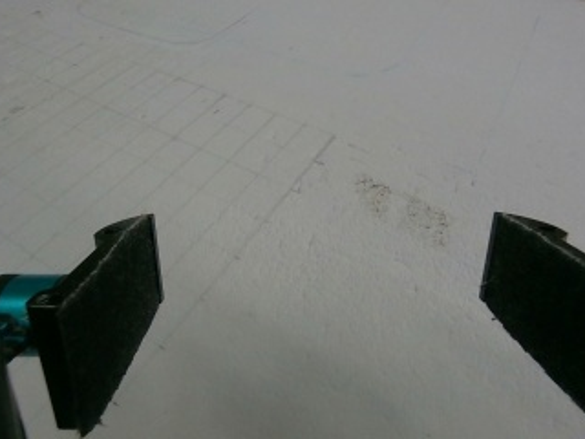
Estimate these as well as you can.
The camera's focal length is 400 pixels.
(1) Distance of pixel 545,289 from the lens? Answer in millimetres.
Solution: 79 millimeters.
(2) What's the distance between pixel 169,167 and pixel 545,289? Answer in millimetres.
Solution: 178 millimeters.
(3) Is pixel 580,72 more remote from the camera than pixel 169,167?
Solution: Yes.
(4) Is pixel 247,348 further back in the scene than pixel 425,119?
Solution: No.
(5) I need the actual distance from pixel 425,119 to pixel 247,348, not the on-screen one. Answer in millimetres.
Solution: 167 millimeters.
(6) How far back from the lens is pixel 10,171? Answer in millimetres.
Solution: 207 millimeters.
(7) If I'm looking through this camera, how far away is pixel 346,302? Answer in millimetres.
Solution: 160 millimeters.
